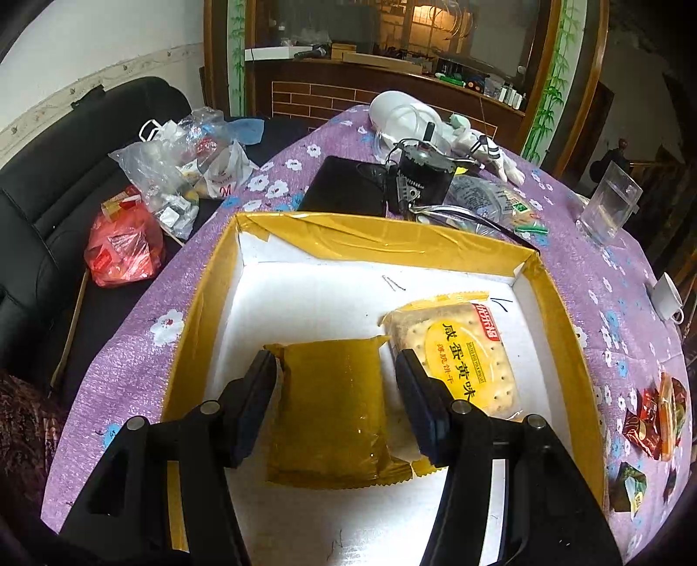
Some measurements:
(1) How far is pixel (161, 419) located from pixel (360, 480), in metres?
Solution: It's about 0.087 metres.
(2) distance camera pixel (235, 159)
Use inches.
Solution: Close to 29.0 inches.
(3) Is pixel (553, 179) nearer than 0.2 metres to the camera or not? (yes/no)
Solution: no
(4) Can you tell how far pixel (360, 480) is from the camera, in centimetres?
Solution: Somewhere near 9.5 centimetres.
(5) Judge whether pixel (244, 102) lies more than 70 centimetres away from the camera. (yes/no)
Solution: yes
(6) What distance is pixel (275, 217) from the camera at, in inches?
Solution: Somewhere near 6.3 inches.
